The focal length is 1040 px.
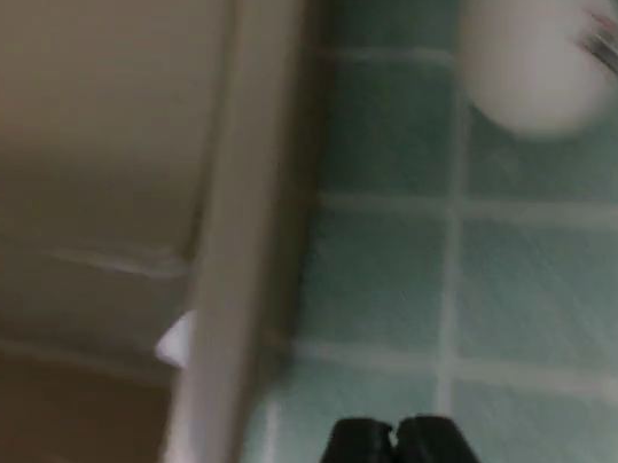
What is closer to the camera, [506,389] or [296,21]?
[296,21]

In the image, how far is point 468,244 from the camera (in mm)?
278

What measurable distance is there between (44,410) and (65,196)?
7.6 centimetres

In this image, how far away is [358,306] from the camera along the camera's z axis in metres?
0.286

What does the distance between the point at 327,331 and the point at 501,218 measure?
0.058 m

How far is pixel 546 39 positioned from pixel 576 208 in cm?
5.0

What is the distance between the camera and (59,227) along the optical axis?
0.322 metres

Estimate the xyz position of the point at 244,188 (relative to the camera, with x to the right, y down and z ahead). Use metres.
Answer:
(-0.012, -0.008, 0.201)

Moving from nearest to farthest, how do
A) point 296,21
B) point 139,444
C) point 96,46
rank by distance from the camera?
point 296,21 → point 139,444 → point 96,46

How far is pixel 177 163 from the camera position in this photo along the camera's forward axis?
0.308 metres

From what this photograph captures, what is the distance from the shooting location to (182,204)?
0.306 metres

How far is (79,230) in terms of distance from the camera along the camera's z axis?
31.8 centimetres

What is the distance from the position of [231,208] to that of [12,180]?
15.1 cm

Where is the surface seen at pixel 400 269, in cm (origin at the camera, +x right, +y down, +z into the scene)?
(2.5, 1.0, 28.2)

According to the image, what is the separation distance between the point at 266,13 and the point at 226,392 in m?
0.074

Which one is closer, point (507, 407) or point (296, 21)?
point (296, 21)

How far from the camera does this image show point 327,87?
0.966 ft

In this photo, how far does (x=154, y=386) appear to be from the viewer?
0.990ft

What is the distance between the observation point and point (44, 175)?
0.326 m

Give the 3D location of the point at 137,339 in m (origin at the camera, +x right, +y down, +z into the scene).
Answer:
(-0.050, 0.032, 0.308)

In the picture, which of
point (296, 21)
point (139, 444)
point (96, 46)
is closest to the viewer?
point (296, 21)
